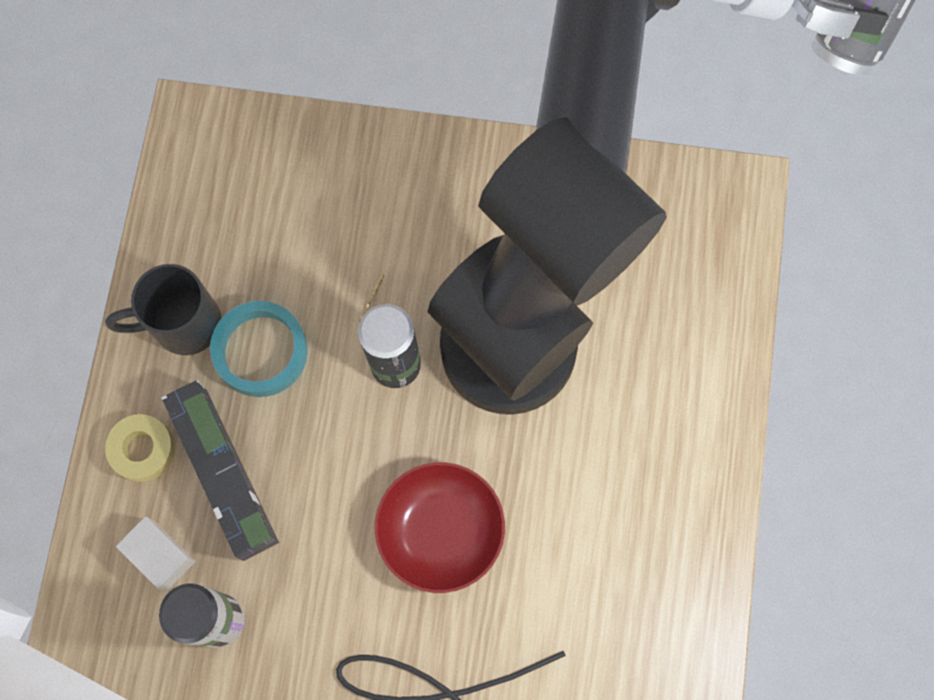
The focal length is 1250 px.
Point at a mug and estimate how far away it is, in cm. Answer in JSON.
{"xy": [171, 309], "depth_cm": 132.0}
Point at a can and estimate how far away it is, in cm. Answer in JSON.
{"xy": [201, 616], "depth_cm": 110.8}
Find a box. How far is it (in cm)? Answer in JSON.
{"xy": [220, 470], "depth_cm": 123.1}
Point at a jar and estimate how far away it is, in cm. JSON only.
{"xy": [862, 45], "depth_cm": 127.8}
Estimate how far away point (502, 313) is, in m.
1.13
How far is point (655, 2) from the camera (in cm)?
119.2
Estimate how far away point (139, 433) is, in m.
1.28
